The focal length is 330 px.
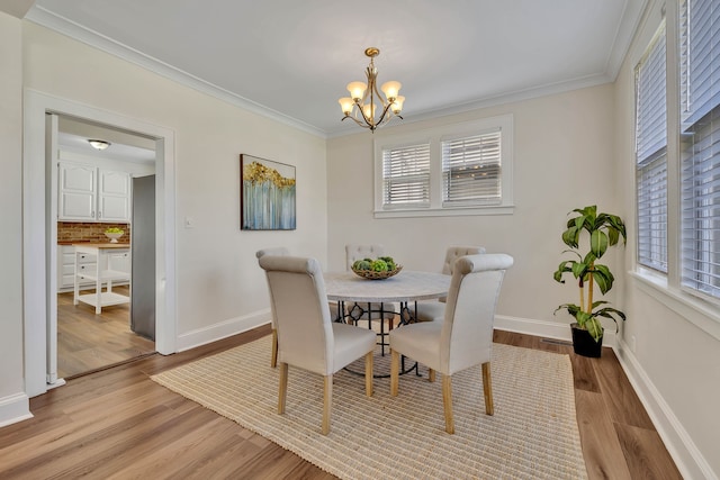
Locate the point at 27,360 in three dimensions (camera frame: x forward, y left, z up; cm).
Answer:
(208, 213, -77)

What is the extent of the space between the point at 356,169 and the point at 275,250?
2.13 meters

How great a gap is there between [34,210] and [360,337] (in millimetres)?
2253

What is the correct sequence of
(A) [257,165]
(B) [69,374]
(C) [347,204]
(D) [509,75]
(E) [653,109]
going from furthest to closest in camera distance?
1. (C) [347,204]
2. (A) [257,165]
3. (D) [509,75]
4. (B) [69,374]
5. (E) [653,109]

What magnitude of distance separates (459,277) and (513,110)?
2.67 m

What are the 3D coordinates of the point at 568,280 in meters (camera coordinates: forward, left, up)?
(3.25, -2.08, -0.40)

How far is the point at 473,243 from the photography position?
3.72 m

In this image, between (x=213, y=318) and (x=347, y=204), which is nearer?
(x=213, y=318)

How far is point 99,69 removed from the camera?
2469 millimetres

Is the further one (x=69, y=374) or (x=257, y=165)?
(x=257, y=165)

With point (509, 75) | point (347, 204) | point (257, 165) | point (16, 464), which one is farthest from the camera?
point (347, 204)

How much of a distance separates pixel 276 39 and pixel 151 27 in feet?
2.84

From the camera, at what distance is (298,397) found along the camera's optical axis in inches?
84.7

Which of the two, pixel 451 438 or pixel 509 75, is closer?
pixel 451 438

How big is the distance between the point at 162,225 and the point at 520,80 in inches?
143

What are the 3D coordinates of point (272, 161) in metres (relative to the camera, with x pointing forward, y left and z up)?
(3.97, 1.06, 0.96)

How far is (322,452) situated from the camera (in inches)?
63.4

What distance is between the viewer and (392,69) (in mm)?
2920

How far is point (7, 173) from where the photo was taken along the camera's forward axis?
1891mm

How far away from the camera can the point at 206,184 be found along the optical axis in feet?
10.7

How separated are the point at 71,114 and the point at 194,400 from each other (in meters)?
2.17

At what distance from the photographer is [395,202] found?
4.32 meters

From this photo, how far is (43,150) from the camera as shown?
2.13 m
